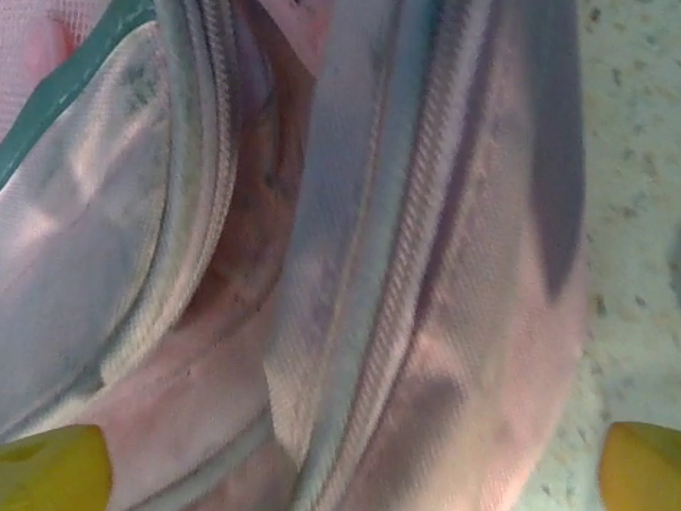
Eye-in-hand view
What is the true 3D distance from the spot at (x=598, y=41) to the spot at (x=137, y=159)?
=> 9.8cm
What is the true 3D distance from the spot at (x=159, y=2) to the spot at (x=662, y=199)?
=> 10.5cm
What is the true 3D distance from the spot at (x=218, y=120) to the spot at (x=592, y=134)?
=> 8.1cm
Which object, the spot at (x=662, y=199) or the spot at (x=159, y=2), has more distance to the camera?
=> the spot at (x=662, y=199)
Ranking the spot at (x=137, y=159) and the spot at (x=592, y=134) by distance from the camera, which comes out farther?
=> the spot at (x=592, y=134)
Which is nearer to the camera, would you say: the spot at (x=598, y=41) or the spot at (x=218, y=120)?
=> the spot at (x=218, y=120)
